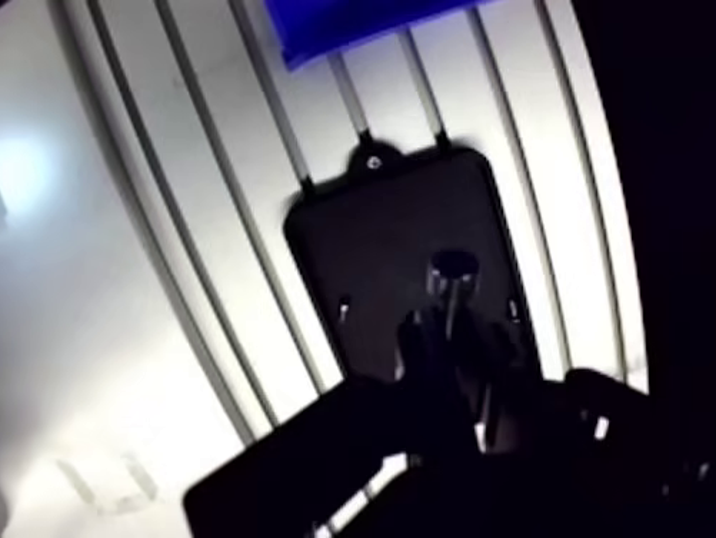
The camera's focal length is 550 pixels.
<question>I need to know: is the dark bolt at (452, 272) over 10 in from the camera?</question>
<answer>no</answer>
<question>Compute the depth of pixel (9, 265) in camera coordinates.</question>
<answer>15.5 in or so.</answer>
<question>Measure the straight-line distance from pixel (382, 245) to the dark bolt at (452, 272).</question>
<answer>Approximately 9.1 in.</answer>
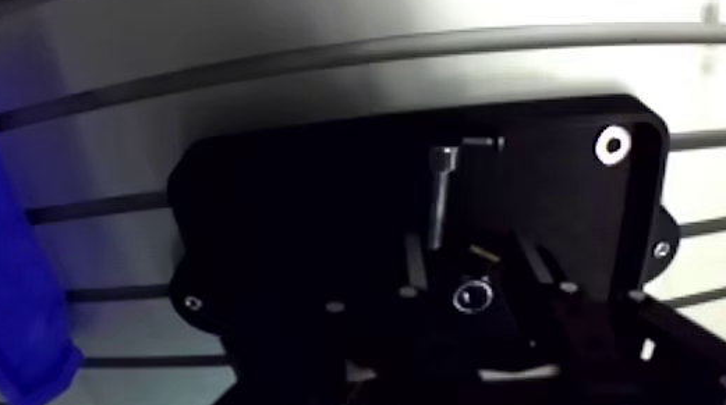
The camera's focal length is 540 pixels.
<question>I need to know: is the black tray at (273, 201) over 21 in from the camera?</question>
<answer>no</answer>
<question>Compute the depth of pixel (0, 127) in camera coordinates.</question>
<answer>8.1 in or so.</answer>
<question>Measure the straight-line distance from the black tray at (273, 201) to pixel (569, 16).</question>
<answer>Approximately 5.4 in.</answer>
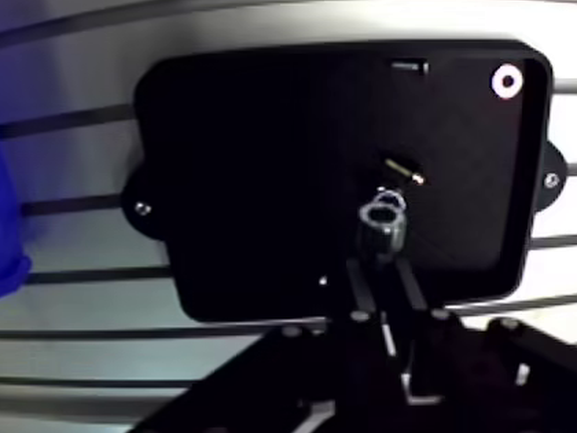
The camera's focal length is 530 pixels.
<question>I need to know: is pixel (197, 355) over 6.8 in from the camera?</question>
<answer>yes</answer>
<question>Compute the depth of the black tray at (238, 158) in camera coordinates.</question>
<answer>10.3 in or so.</answer>
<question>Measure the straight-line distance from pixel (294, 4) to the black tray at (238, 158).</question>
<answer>Approximately 3.2 in.</answer>
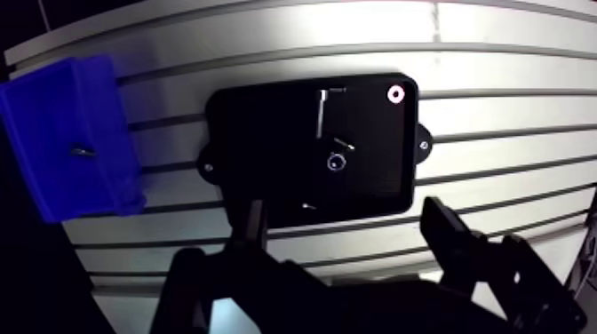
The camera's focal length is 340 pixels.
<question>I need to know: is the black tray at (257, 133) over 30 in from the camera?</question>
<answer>no</answer>
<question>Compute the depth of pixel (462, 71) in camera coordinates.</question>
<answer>12.1 in or so.</answer>
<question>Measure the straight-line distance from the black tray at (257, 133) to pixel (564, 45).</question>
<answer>Approximately 15.1 in.</answer>
